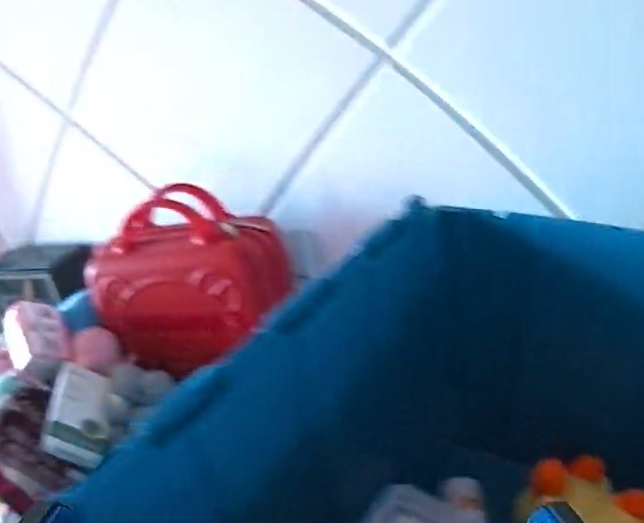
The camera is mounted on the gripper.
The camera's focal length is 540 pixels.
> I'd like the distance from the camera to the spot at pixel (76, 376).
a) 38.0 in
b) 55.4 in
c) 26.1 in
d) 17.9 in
c
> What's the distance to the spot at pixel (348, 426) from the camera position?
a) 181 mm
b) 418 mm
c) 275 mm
b
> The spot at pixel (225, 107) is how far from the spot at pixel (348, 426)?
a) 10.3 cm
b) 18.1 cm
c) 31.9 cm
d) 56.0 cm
d
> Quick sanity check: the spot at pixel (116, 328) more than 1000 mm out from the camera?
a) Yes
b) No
b
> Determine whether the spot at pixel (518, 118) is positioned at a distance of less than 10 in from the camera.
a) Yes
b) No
b
